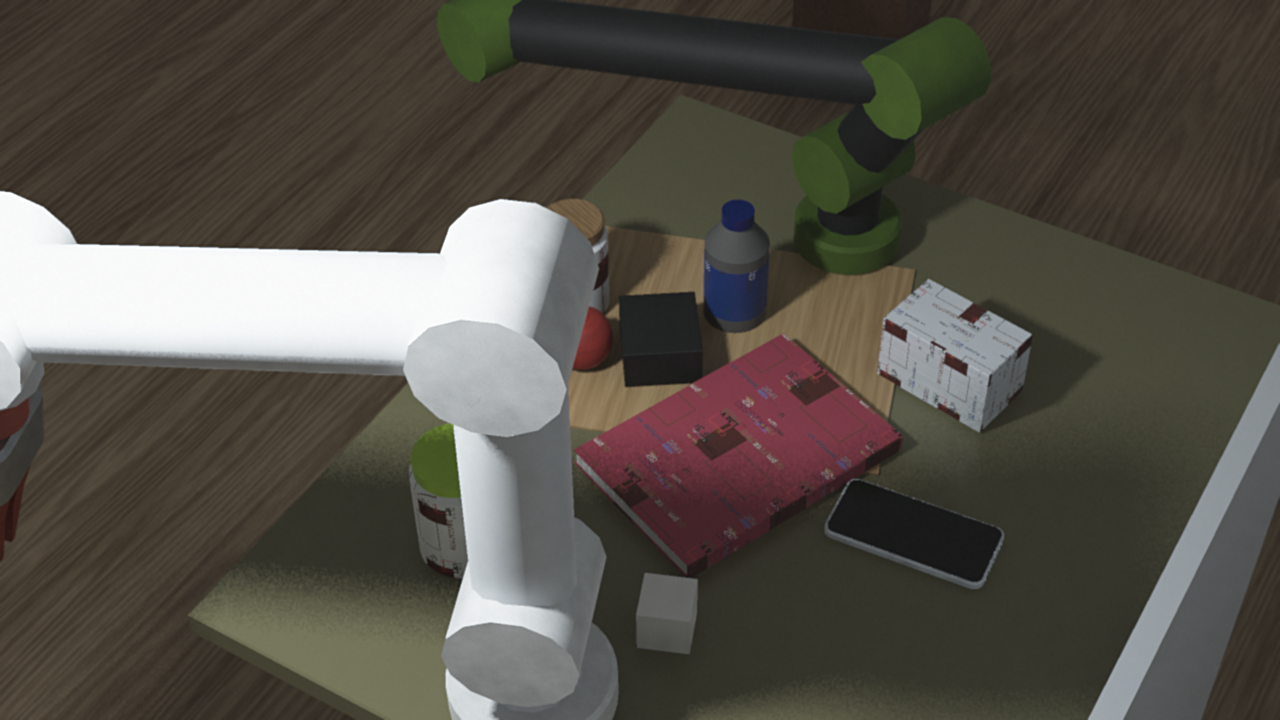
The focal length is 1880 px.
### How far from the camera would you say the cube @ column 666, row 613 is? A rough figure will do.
5 ft

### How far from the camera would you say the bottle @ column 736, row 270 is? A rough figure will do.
6 ft

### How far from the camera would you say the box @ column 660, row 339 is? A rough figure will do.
6 ft

